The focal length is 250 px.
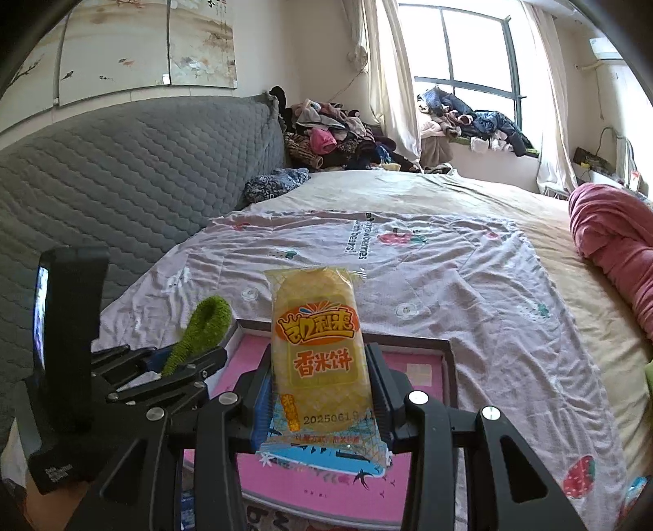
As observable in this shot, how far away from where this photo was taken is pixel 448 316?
0.345m

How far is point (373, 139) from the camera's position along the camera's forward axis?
1.594 m

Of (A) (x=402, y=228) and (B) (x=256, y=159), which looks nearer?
(A) (x=402, y=228)

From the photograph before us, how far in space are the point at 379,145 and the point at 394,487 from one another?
1.876m

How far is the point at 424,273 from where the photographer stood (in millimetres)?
439

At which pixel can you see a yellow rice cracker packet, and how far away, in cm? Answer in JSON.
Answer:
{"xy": [318, 347], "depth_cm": 10.0}

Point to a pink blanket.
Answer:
(612, 237)

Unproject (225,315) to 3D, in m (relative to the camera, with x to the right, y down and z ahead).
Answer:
(-0.083, 0.025, 0.198)

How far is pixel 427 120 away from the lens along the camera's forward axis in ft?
6.164

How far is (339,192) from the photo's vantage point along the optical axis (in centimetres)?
100.7

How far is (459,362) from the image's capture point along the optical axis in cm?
28.5

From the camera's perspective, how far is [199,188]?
2.739 ft

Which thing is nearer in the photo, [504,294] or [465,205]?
[504,294]

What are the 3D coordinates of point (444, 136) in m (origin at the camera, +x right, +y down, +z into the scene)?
(1.162, -1.439, 1.908)

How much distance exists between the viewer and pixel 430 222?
0.637 metres

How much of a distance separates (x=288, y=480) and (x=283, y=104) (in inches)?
81.87

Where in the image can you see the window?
(469,49)

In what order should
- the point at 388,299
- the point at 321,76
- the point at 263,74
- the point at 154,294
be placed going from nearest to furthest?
1. the point at 388,299
2. the point at 154,294
3. the point at 263,74
4. the point at 321,76

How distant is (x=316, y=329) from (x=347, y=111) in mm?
2454

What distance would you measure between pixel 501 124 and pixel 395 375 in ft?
9.546

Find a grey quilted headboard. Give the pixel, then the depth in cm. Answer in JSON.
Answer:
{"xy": [123, 172], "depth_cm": 52.0}
